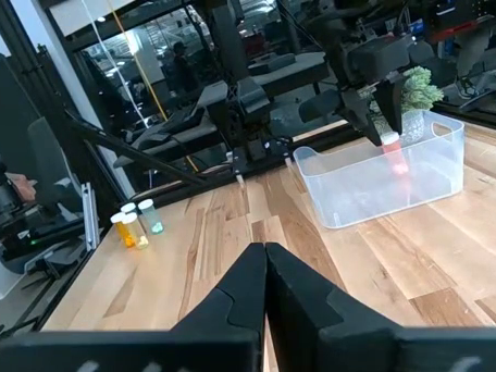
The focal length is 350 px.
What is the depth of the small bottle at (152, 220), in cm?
63.2
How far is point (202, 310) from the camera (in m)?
0.064
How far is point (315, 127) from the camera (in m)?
0.908
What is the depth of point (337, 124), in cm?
83.2
